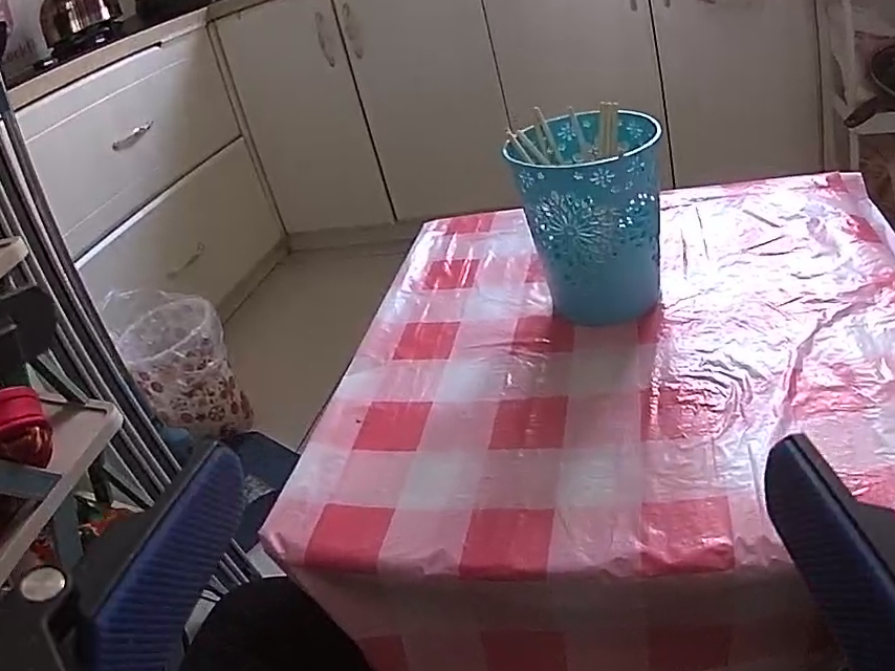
In a list sorted by decreasing x-coordinate, would an object exactly at the image centre come after or before the blue cup?
=> After.
If a spotlight crossed the photo starting at the right edge, would it light the blue cup before or after lighting the centre?
=> Before.
